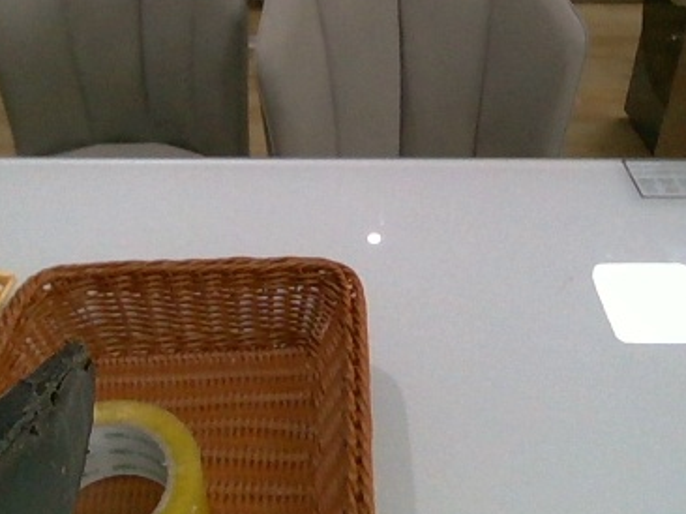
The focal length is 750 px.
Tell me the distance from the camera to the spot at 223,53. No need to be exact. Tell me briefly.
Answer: I'd estimate 45 inches.
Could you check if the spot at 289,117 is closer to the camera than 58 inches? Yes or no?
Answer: Yes
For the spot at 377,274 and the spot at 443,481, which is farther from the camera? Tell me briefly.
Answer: The more distant is the spot at 377,274.
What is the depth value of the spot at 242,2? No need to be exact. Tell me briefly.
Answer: Looks like 44 inches.
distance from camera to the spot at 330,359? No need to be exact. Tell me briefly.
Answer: Depth: 21 inches.
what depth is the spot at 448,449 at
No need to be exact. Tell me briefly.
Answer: 20 inches from the camera.
